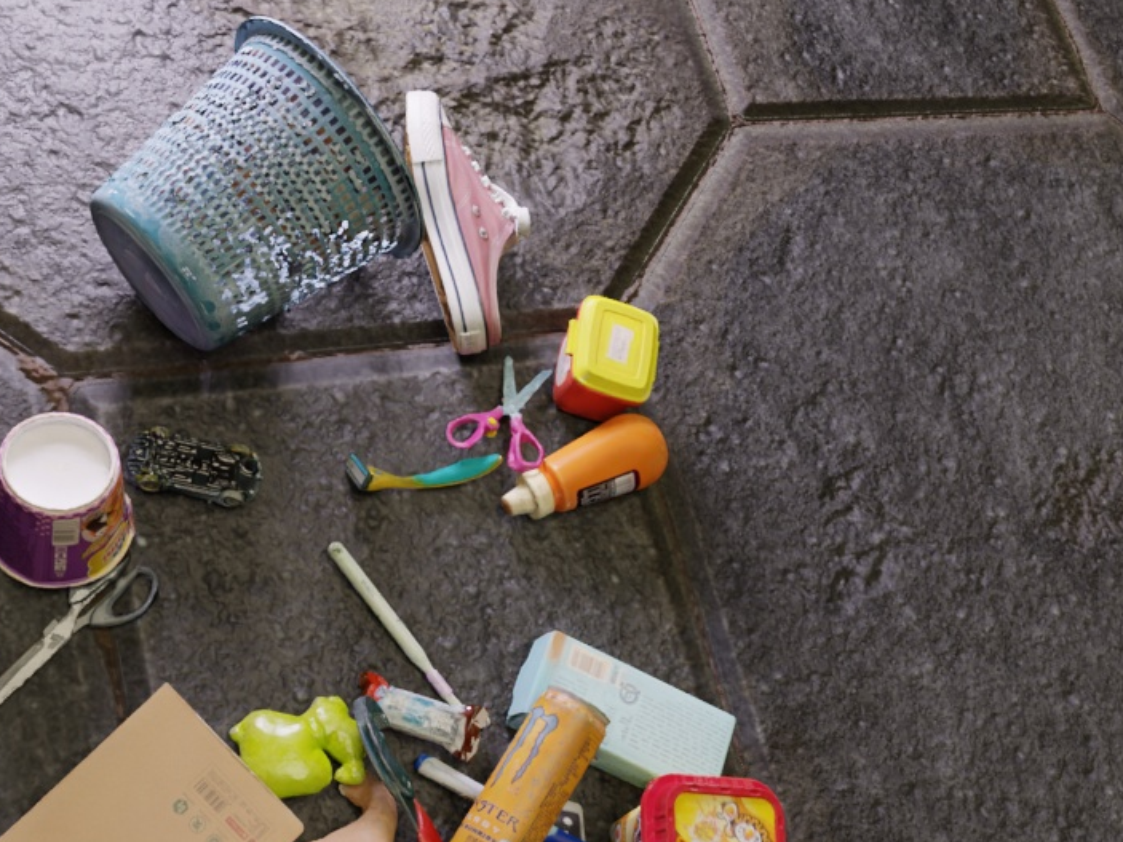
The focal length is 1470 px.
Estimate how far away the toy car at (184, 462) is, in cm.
114.9
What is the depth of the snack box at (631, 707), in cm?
117.3
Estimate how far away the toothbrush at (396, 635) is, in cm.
115.8
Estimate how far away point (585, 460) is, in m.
1.209
